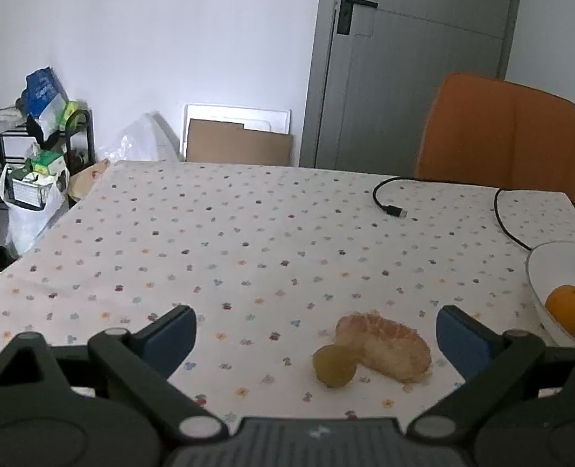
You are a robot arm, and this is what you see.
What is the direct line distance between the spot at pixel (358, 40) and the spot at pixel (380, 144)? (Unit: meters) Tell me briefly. Close to 0.46 m.
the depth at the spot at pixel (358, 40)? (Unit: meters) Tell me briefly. Somewhere near 1.46 m.
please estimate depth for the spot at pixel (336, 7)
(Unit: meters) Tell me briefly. Estimated at 1.39 m.
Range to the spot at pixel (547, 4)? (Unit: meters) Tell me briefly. 1.12 m.
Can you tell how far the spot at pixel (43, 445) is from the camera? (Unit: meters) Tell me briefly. I'd estimate 0.05 m.
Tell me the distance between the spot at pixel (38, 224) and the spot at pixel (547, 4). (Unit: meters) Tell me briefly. I'd say 2.17 m.
